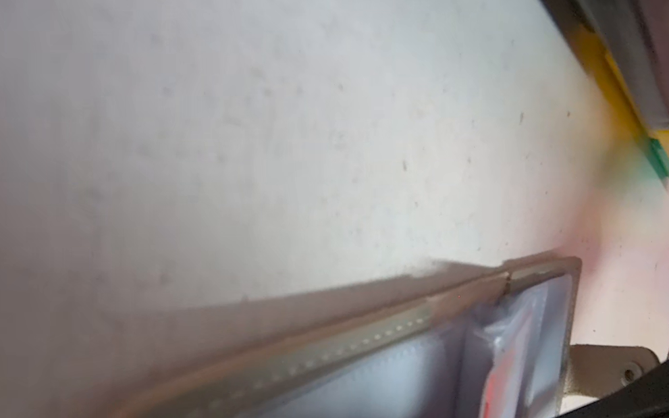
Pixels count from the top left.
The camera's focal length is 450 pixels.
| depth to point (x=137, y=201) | 5.3 centimeters |
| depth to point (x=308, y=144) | 6.5 centimeters |
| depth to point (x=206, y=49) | 5.5 centimeters |
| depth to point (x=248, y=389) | 6.5 centimeters |
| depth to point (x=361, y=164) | 7.2 centimeters |
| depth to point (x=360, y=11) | 6.8 centimeters |
